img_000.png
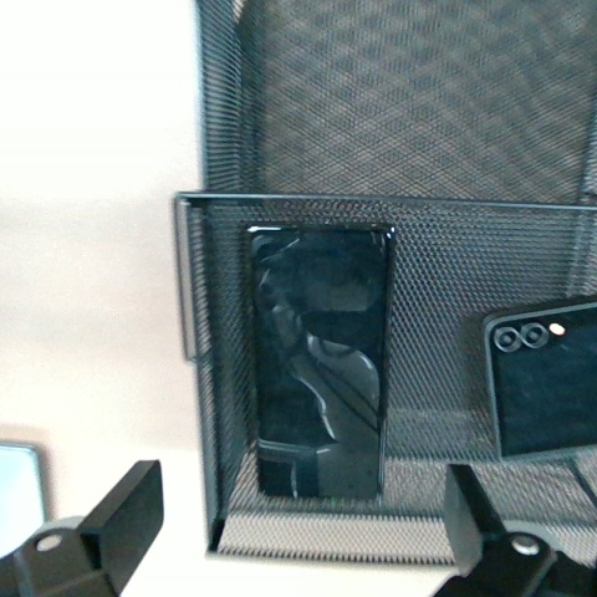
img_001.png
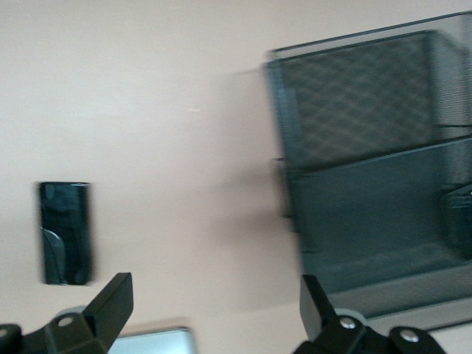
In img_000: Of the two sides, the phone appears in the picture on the right.
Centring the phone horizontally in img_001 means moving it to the right.
